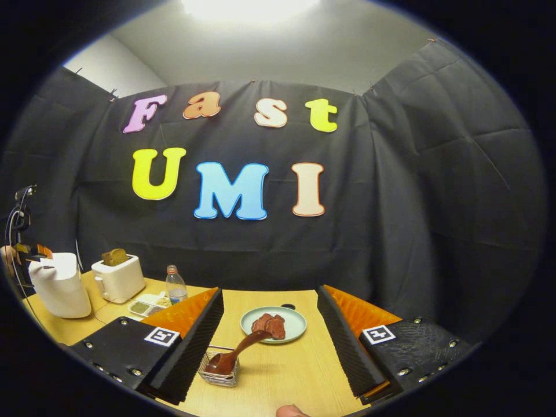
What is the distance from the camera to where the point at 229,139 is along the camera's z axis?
885mm

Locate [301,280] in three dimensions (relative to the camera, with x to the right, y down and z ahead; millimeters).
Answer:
(122, 410, 875)

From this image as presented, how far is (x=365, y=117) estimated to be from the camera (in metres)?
0.966

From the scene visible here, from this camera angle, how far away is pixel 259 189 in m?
0.891

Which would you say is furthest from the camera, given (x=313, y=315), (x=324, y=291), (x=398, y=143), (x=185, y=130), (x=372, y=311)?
(x=185, y=130)

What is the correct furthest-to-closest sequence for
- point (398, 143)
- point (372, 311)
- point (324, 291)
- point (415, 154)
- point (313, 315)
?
point (398, 143), point (415, 154), point (313, 315), point (324, 291), point (372, 311)

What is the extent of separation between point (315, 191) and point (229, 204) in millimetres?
430

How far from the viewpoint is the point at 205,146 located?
865 mm

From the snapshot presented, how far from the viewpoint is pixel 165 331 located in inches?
2.32

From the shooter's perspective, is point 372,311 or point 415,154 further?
point 415,154

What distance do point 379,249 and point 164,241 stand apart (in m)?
1.042

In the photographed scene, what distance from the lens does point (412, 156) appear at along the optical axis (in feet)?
2.185

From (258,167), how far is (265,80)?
0.730 m

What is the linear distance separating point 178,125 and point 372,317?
115.5 centimetres

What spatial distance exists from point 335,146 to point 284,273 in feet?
2.665

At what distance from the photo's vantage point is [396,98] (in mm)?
702

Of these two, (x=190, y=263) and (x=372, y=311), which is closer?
(x=372, y=311)

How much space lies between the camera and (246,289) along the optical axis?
2.769 ft

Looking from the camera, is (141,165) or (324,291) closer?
(324,291)

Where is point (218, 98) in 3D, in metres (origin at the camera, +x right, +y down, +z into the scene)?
(-0.343, -0.744, 0.883)

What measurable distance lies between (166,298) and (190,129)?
0.945 meters

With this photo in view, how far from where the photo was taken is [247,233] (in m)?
0.868

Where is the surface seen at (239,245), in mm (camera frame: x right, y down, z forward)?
(-183, 202, 859)
